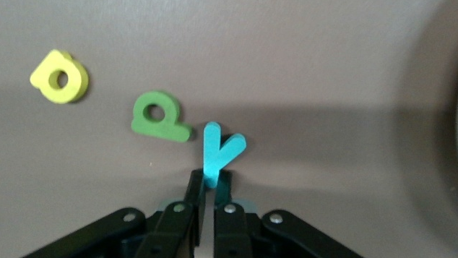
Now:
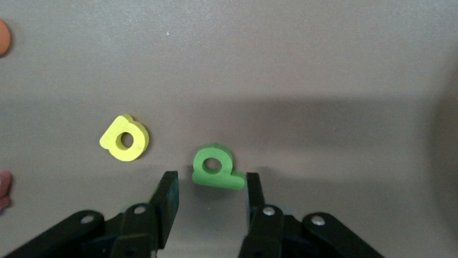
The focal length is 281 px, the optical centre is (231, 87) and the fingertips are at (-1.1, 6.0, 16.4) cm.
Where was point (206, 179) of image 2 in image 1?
[146, 128]
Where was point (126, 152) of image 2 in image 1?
[59, 92]
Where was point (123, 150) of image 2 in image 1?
[56, 90]
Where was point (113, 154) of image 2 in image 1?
[44, 94]
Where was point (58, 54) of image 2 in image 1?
out of view
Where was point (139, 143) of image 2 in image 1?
[75, 84]
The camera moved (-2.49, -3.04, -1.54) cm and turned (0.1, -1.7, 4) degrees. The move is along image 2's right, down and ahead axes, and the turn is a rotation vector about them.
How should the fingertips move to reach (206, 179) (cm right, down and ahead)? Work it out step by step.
In image 1: (146, 128)
Lens distortion: small
With the camera's turn undone = (146, 128) rotated by (-0.1, 1.7, -4) degrees = (158, 134)
Parallax in x = 158 − 206 = -48 px
Pixels from centre = 158 − 231 = -73 px
Depth = (focal length × move right − pixels from centre × move ahead) / parallax = (281 × (-2.49) − (-73) × (-1.54)) / (-48) = (-699.69 − 112.42) / (-48) = -812.11 / (-48) = 16.9 cm
Right of the camera = (x − centre x) × depth / focal length = (206 − 231) × 16.9 / 281 = -1.5 cm
Down from the camera = (y − centre y) × depth / focal length = (179 − 87) × 16.9 / 281 = 5.5 cm
From the fingertips = (right, down, depth) − fingertips = (-1.5, 5.5, 16.9) − (-1.1, 6.0, 16.4) = (-0.4, -0.5, 0.5) cm
Between the fingers? maybe
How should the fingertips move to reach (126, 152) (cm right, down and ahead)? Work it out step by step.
In image 1: (59, 92)
Lens distortion: small
With the camera's turn undone = (59, 92) rotated by (-0.1, 1.7, -4) degrees = (71, 104)
Parallax in x = 71 − 126 = -55 px
Pixels from centre = 71 − 231 = -160 px
Depth = (focal length × move right − pixels from centre × move ahead) / parallax = (281 × (-2.49) − (-160) × (-1.54)) / (-55) = (-699.69 − 246.4) / (-55) = -946.09 / (-55) = 17.2 cm
Right of the camera = (x − centre x) × depth / focal length = (126 − 231) × 17.2 / 281 = -6.4 cm
Down from the camera = (y − centre y) × depth / focal length = (152 − 87) × 17.2 / 281 = 4.0 cm
From the fingertips = (right, down, depth) − fingertips = (-6.4, 4.0, 17.2) − (-1.1, 6.0, 16.4) = (-5.3, -2.0, 0.8) cm
Between the fingers? no
